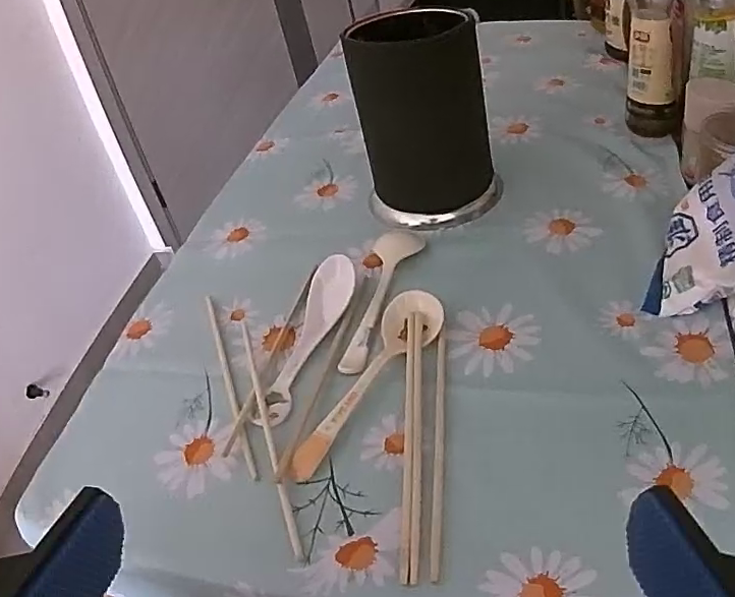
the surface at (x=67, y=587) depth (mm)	85
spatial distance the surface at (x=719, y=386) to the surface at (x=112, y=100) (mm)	1897
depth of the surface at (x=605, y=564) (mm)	280
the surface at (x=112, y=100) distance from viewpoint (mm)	1788
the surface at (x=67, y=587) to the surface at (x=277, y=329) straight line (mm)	387
